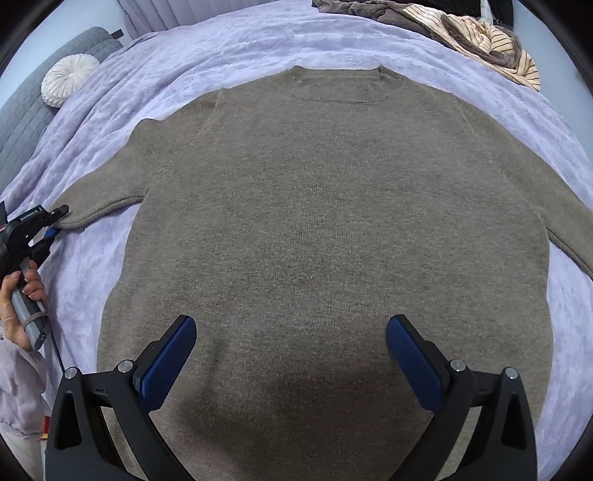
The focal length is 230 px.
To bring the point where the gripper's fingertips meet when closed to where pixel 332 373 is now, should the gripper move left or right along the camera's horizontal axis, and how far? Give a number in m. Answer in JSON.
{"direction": "right", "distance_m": 0.023}

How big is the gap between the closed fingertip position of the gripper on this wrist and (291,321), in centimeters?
1.0

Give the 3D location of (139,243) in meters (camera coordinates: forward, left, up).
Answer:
(0.186, 0.147, 0.009)

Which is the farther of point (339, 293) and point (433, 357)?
point (339, 293)

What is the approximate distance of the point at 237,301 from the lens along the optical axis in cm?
14.8

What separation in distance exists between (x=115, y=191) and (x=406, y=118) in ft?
1.19

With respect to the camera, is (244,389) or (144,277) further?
(144,277)

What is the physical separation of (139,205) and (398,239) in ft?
0.87

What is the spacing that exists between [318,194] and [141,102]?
50.4 cm

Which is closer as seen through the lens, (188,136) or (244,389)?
(244,389)

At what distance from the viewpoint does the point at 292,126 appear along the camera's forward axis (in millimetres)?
213

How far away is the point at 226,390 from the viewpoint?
0.401ft

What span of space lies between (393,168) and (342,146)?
0.05 metres

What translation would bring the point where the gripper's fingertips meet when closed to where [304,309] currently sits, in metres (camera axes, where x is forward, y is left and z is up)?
(0.010, -0.008, 0.001)

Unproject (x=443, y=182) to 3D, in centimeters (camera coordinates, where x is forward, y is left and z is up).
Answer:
(15.9, -13.3, 6.1)

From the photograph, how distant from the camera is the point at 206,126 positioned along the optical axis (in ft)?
0.77

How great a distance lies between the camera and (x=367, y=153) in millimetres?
186

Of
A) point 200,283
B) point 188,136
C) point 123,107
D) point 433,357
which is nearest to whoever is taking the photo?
point 433,357

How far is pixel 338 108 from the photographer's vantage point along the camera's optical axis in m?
0.21

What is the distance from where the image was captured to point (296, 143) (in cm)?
20.2

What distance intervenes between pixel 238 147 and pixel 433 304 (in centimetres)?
22.0

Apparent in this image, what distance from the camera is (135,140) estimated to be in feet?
0.82

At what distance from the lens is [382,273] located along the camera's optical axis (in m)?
0.14

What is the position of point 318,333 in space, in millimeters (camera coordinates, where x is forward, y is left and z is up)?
(130, -17, -48)

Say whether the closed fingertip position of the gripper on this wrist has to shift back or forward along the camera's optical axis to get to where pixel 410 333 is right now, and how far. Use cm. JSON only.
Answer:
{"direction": "back", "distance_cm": 3.9}

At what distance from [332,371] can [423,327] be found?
6.2 centimetres

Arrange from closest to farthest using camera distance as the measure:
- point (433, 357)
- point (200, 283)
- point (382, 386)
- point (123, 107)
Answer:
1. point (433, 357)
2. point (382, 386)
3. point (200, 283)
4. point (123, 107)
